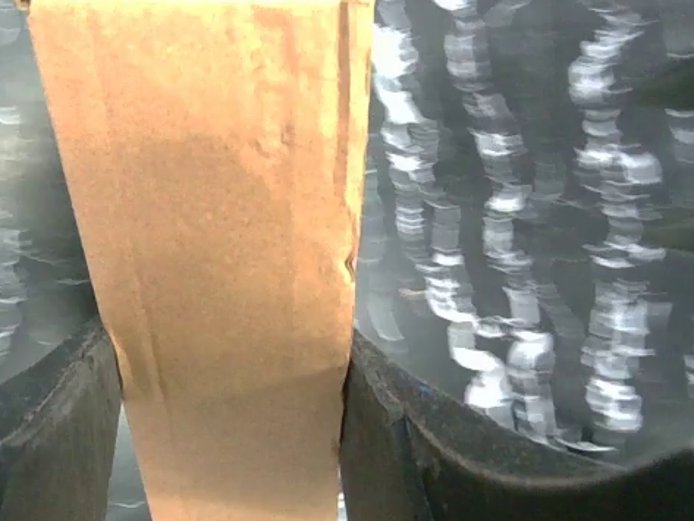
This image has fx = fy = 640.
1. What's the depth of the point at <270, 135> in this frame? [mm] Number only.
97
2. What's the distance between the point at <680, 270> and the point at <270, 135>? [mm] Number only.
497
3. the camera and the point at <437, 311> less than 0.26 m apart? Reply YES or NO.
NO
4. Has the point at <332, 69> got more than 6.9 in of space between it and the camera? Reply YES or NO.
NO
